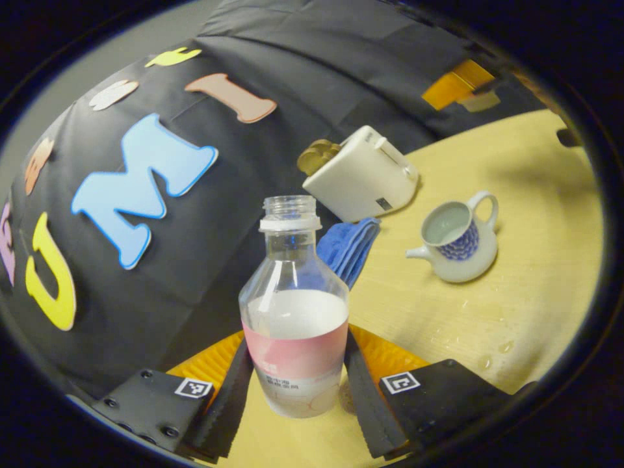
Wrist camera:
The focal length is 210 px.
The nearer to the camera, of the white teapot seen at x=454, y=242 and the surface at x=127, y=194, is the white teapot seen at x=454, y=242.
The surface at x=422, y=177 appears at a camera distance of 39.3 centimeters.
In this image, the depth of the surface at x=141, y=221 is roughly 36.1 centimeters.
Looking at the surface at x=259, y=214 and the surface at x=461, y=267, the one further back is the surface at x=259, y=214.
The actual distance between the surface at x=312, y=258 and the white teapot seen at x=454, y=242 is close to 13.8 centimeters.
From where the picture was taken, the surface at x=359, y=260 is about 37.7 centimeters away.
